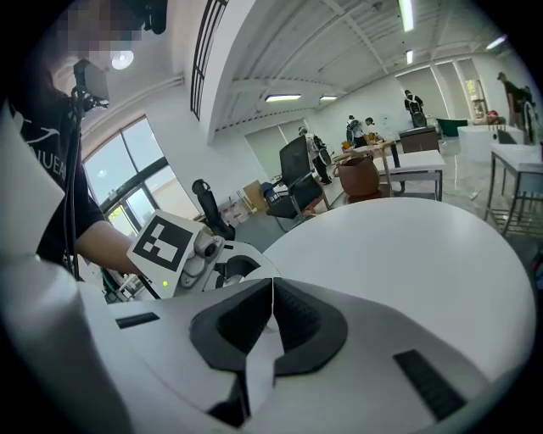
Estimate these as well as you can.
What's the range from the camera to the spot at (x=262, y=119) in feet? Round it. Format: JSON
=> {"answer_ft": 13}
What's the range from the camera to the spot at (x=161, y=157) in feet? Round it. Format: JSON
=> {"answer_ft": 9}
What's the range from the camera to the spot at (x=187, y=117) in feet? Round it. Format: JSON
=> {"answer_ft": 9}
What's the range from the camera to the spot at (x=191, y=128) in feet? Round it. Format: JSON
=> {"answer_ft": 10}
